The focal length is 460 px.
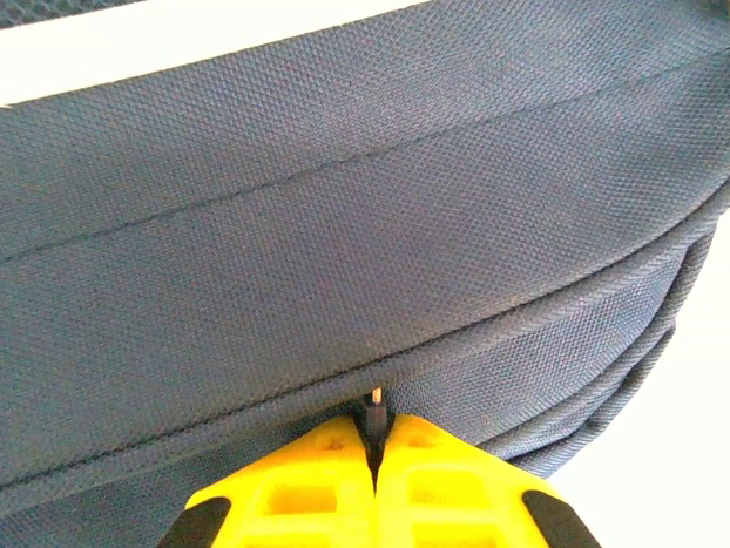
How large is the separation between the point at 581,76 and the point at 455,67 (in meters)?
0.027

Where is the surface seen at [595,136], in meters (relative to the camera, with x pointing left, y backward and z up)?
(-0.048, -0.095, 0.029)

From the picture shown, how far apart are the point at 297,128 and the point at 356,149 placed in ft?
0.039

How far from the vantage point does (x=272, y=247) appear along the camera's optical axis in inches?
3.48

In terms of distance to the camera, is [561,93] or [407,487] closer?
[407,487]

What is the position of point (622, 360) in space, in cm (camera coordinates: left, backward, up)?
(-6.5, -11.5, -2.2)

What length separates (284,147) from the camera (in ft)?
0.285

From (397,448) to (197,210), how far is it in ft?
0.185

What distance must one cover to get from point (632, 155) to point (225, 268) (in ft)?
0.283

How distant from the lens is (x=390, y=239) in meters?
0.090

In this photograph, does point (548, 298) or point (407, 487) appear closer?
point (407, 487)

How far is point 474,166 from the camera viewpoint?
92 millimetres

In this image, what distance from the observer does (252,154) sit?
86mm

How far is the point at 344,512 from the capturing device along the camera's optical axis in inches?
2.36

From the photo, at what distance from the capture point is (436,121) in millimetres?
91

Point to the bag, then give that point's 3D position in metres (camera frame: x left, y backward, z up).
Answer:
[346, 227], at (0.004, -0.090, 0.009)

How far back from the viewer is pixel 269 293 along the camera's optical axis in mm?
88
